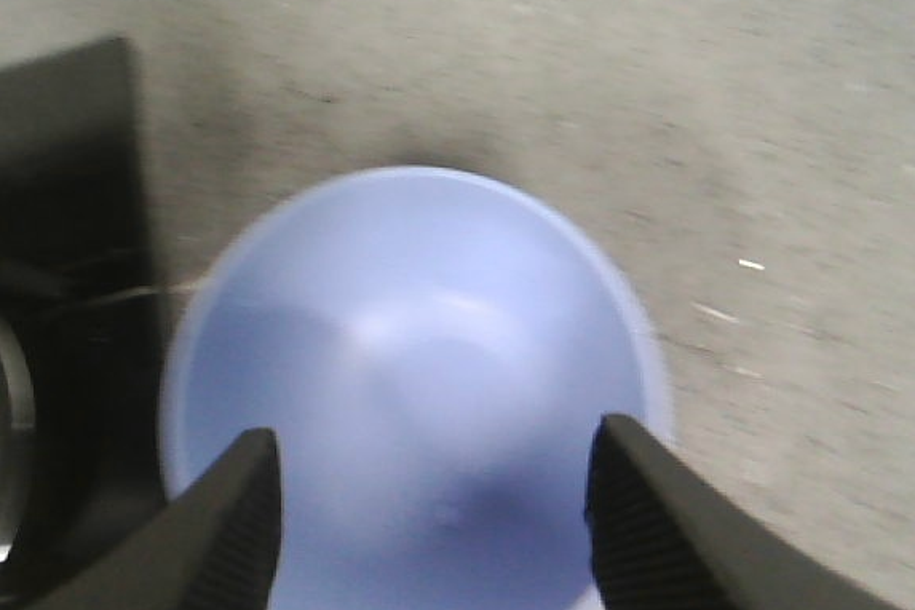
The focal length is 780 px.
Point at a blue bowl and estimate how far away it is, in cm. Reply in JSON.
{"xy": [435, 342], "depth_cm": 30.7}
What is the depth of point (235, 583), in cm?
9.1
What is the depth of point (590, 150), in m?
0.32
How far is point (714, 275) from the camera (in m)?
0.30
